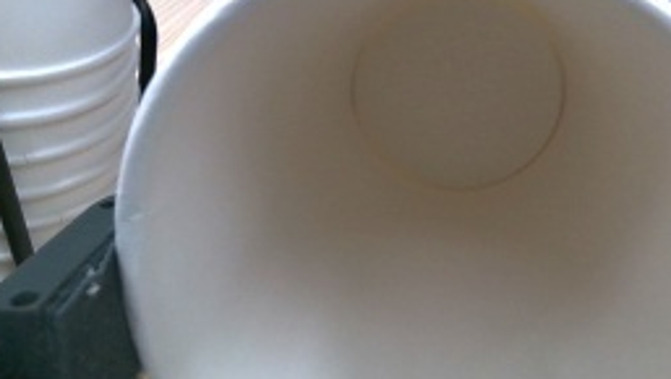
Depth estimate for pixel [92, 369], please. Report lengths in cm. Looks like 6.2 centimetres.
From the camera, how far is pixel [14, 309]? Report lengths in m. Roughly 0.055 metres from the viewpoint.
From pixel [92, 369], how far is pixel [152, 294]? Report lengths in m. Estimated: 0.011 metres.
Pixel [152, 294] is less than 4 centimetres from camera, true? no
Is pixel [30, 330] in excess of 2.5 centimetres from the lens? yes
